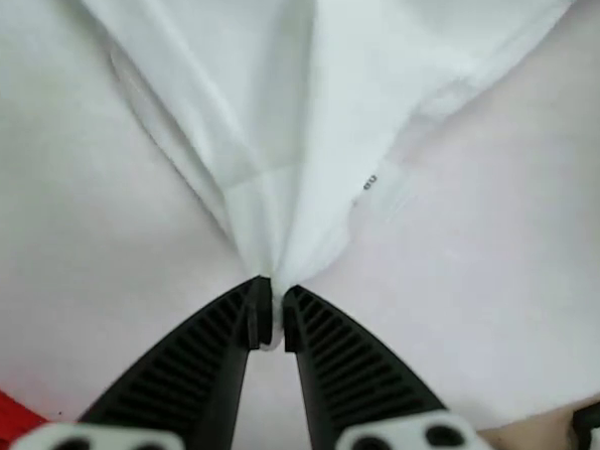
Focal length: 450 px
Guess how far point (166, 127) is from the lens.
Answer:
~6.6 inches
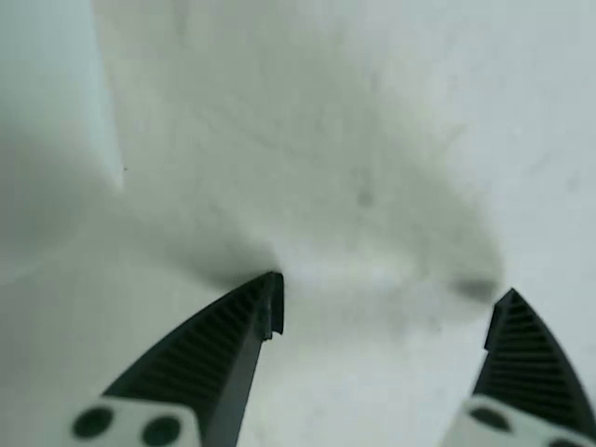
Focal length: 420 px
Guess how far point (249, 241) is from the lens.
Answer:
~4.7 inches
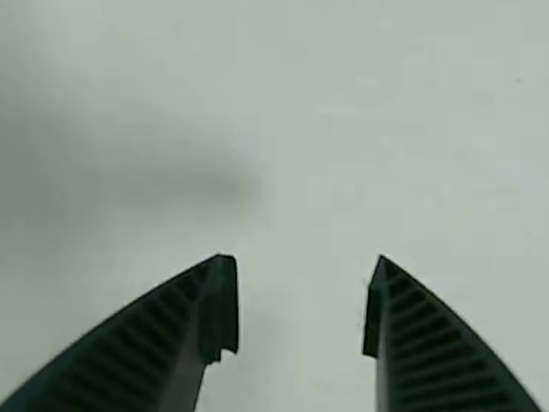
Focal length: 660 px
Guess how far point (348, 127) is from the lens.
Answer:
~6.0 inches
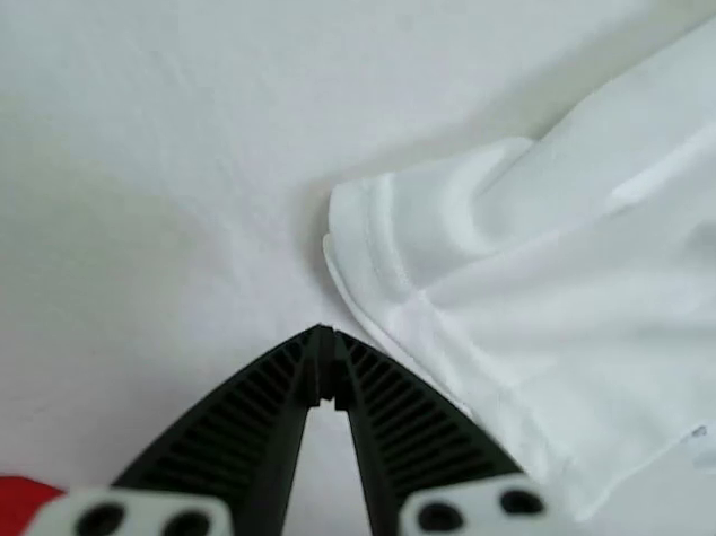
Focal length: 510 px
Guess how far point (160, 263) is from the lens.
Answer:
~6.7 inches
